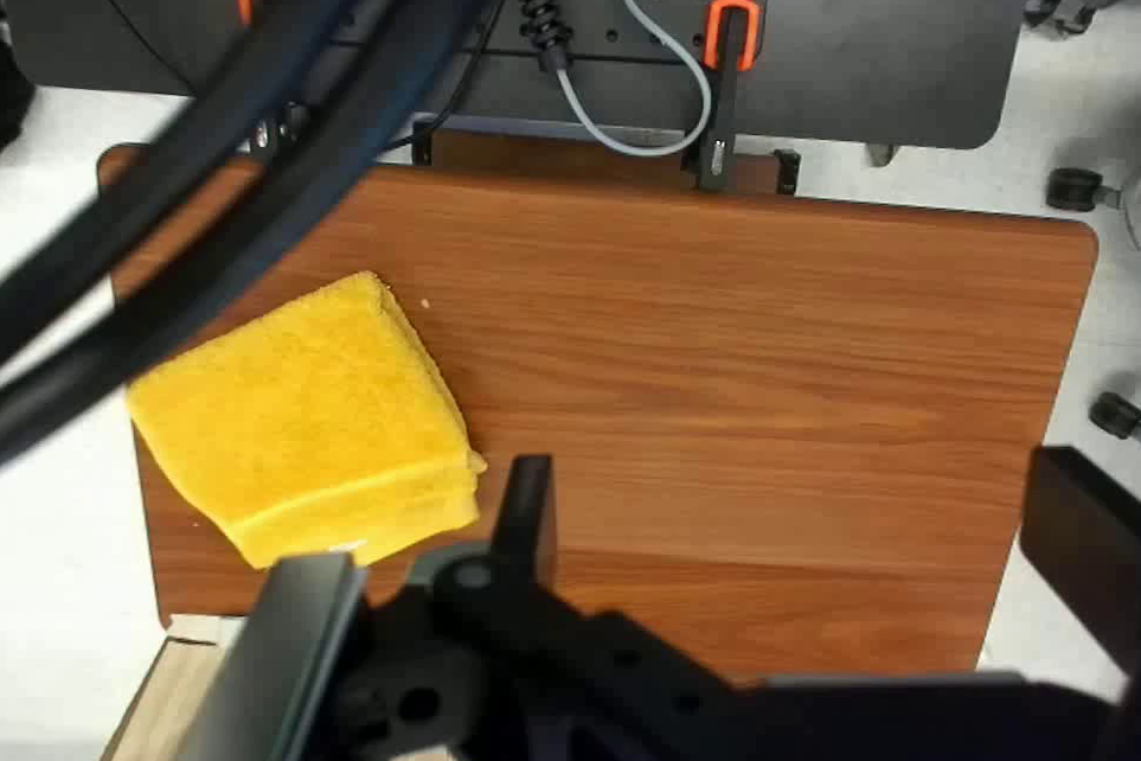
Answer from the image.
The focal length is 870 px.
Operator: Which side of centre, right or left, is the only one the towel @ 305,420 is absent from?
Robot: Right.
Operator: If you stood in front of the camera looking at it, would the towel @ 305,420 be on your left?
Robot: No.
